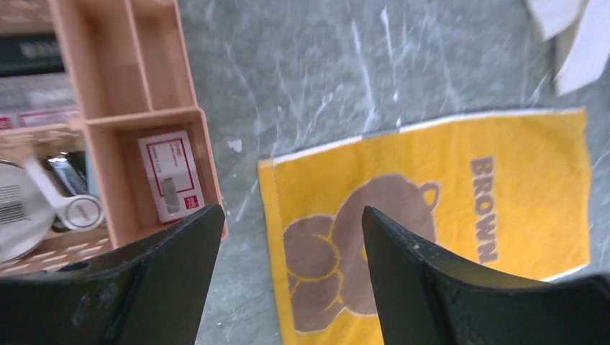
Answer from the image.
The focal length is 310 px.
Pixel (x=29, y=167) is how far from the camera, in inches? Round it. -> Its depth is about 8 in.
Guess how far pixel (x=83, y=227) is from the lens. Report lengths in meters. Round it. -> 0.22 m, roughly.
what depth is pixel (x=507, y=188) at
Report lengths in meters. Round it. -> Roughly 0.41 m from the viewpoint.
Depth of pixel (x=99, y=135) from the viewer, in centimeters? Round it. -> About 18 cm.
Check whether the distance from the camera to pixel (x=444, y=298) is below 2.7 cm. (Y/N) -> N
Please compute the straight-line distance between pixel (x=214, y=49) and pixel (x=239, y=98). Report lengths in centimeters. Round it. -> Approximately 5 cm.
